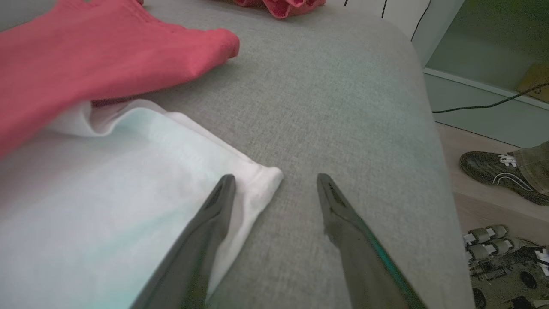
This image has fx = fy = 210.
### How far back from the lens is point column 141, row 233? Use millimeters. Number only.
82

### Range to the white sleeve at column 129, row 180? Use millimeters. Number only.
94

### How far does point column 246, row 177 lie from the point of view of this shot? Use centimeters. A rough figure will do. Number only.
10

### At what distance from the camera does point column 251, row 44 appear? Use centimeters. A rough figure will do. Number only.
19

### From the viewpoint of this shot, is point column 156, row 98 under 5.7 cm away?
No.

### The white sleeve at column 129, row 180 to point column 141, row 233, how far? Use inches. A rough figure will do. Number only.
1

